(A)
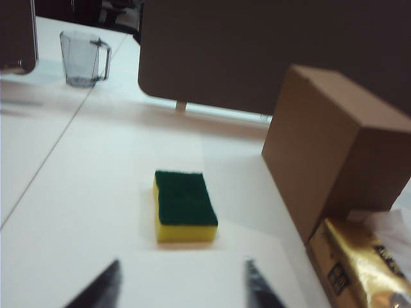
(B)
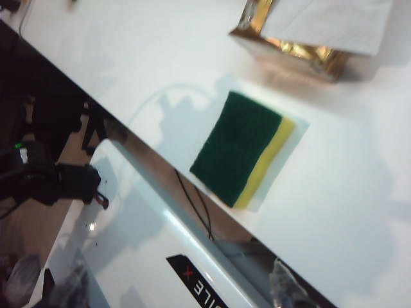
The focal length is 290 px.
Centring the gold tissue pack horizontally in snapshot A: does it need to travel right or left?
Left.
